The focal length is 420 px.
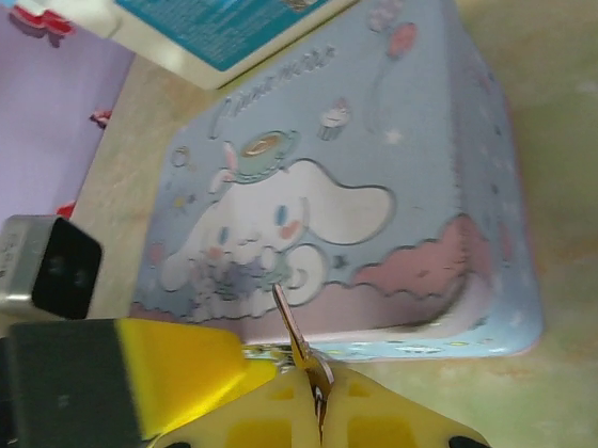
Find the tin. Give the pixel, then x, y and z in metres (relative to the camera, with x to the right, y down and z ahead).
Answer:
(342,209), at (0.014, -0.005, 0.134)

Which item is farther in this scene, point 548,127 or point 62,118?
point 62,118

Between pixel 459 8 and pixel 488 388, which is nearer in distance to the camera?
pixel 488 388

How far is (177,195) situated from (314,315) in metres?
0.121

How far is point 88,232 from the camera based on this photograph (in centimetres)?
54.3

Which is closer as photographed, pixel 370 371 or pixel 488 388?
pixel 488 388

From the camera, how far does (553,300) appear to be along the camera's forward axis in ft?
0.481

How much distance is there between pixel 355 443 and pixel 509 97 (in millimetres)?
175

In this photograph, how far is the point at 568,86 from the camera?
0.170 meters

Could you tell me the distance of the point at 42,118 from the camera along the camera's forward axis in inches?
26.47

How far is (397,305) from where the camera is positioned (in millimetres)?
106

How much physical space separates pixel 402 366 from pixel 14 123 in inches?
27.78

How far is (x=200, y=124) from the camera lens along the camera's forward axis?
0.227 metres

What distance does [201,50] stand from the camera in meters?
0.350

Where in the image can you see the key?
[290,322]

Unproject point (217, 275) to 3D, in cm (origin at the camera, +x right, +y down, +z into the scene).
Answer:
(-3.3, 2.1, 16.9)

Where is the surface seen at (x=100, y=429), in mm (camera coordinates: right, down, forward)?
(-52, 54, 109)

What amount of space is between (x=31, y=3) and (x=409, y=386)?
36.2cm

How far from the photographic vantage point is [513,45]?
195 mm
